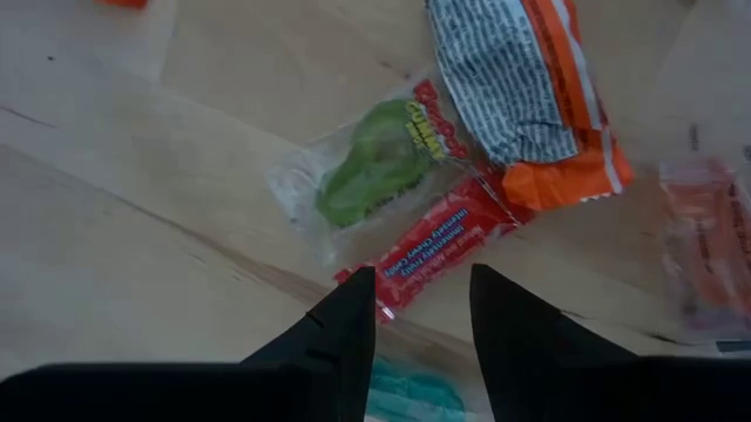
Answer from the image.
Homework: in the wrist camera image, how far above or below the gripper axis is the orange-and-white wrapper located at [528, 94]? 50 millimeters up.
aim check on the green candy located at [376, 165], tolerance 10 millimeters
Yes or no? No.
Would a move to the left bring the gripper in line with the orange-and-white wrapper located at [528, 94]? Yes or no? No.
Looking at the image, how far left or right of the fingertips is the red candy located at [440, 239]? 10 millimeters to the right.
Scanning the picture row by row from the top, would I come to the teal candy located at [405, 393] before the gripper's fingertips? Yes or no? No.
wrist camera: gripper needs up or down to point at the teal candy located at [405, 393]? Down.
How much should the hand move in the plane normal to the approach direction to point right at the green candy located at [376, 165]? 11 millimeters to the left, 26 millimeters up.
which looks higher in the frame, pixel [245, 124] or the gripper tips Pixel [245, 124].
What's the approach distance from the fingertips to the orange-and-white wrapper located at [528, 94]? 14 millimeters.
